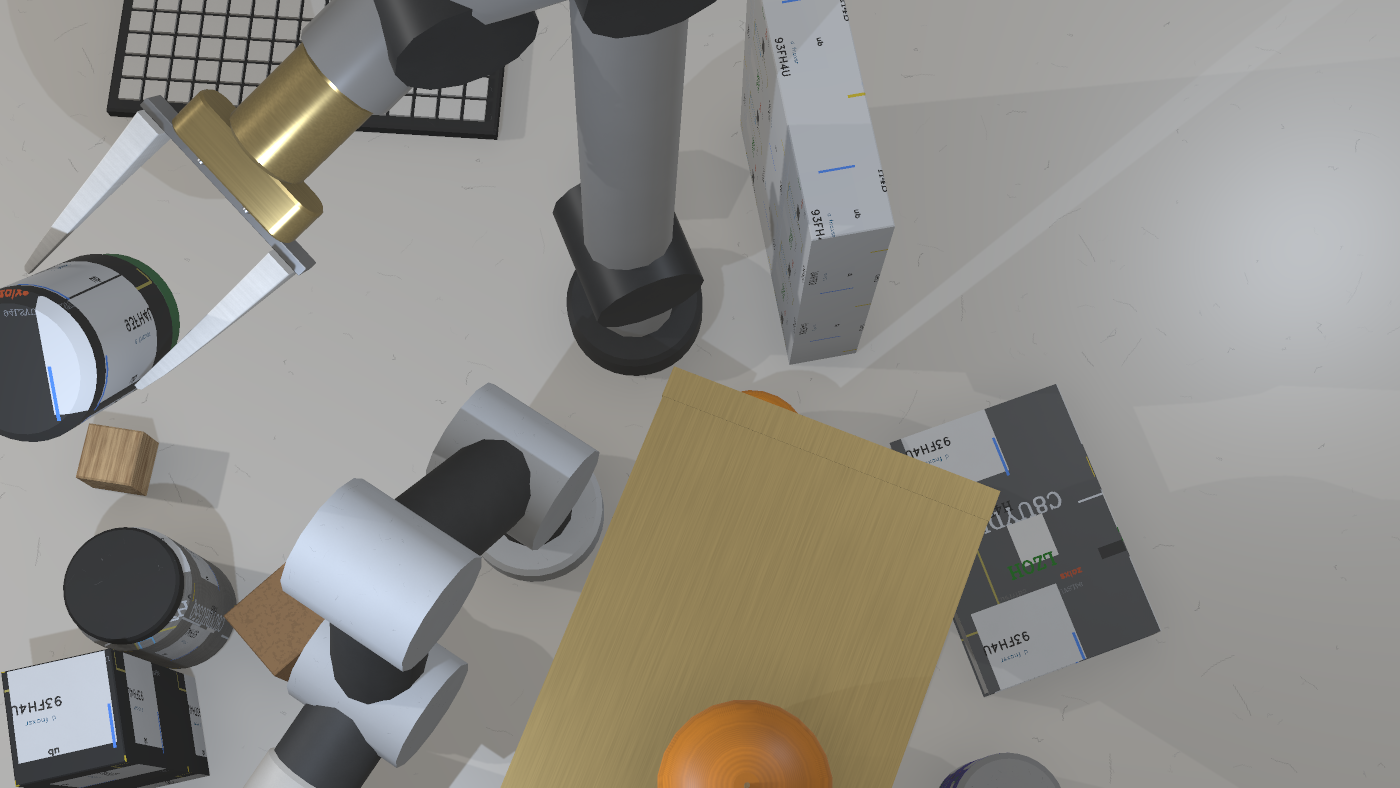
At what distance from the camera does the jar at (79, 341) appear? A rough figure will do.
That's 92 centimeters.
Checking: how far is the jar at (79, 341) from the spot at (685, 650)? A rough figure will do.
Looks like 35 centimeters.
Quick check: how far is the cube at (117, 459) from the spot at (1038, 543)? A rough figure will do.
Around 66 centimeters, point to point.
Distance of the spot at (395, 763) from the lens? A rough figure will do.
110 centimeters, roughly.
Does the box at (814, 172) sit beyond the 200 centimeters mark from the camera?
No
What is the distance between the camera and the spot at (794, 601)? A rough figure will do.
It's about 90 centimeters away.
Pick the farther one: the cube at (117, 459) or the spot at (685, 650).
The cube at (117, 459) is deeper.
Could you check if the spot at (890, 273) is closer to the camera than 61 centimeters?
No
